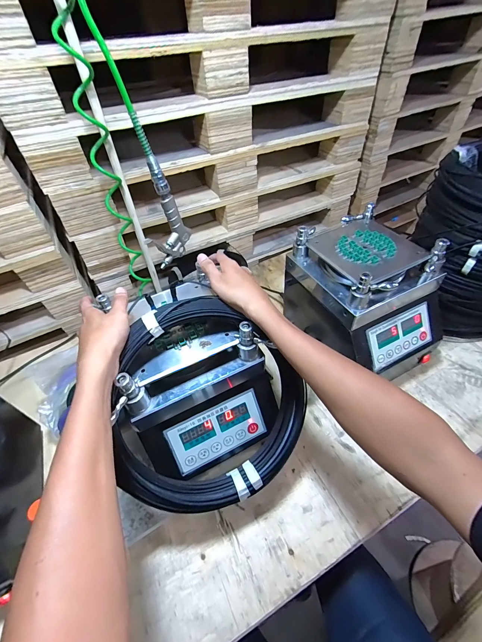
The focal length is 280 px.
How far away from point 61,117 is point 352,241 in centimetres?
67.4

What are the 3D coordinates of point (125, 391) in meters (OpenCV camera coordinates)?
(-0.146, 0.090, 0.357)

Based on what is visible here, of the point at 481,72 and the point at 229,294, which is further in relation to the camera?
the point at 481,72

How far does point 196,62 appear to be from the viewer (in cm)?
68.7

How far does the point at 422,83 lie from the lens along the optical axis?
3.538 ft

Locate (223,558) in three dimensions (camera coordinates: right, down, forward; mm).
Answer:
(-28, 389, 461)

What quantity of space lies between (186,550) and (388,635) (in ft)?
1.098

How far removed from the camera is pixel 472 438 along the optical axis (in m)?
0.562

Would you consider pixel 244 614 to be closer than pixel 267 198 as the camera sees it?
Yes

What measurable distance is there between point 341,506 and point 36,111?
976mm

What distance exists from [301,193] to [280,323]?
3.228 ft

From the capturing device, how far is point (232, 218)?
0.937m

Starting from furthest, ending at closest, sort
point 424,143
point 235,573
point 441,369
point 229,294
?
point 424,143
point 441,369
point 235,573
point 229,294

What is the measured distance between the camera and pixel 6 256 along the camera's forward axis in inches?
28.36

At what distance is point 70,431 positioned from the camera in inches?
10.26

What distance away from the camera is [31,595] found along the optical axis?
0.605 feet

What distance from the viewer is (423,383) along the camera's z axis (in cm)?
64.4

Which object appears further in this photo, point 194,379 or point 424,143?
point 424,143

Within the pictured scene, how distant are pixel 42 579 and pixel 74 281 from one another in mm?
820

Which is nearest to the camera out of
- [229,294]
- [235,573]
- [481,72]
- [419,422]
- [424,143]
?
[419,422]

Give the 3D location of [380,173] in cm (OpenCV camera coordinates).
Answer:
(55.4, -58.9, 112.0)

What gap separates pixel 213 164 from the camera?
0.836 metres

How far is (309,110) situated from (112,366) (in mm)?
1091
